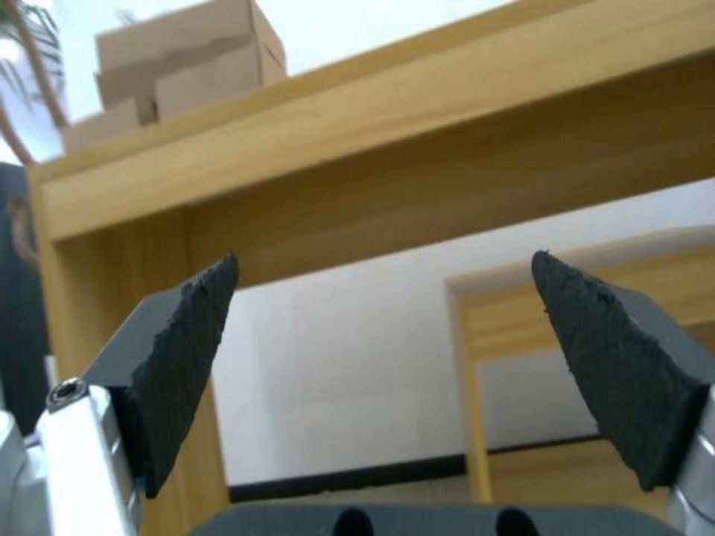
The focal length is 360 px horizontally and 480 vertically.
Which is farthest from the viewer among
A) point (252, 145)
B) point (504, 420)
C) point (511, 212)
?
point (504, 420)

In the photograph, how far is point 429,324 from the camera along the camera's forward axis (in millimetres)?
1175

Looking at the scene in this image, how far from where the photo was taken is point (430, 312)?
1.172m

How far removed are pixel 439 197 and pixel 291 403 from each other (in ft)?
2.478

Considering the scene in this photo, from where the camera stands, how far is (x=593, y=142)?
790mm

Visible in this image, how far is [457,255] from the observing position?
1.150 m

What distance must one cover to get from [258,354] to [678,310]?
112.2 cm

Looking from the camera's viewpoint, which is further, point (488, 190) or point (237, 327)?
point (237, 327)

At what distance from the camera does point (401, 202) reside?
2.835 feet

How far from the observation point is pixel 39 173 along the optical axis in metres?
0.596

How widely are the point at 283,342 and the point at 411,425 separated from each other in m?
0.479

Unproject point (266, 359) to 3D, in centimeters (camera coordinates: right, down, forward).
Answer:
(-32.1, 24.6, 126.7)

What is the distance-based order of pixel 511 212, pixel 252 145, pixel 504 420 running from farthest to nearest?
pixel 504 420, pixel 511 212, pixel 252 145

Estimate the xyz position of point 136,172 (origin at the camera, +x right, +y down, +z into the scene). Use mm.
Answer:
(-352, -112, 574)

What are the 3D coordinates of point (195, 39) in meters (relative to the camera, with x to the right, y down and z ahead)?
(-0.264, -0.276, 0.586)

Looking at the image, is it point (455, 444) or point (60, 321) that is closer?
point (60, 321)

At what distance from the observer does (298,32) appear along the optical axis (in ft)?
3.939

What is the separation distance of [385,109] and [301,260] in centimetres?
46.9

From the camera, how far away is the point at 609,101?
0.778 metres

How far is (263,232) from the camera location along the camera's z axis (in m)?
0.922

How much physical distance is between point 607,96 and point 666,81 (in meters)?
0.116

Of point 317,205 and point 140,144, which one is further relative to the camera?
point 317,205

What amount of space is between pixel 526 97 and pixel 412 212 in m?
0.403
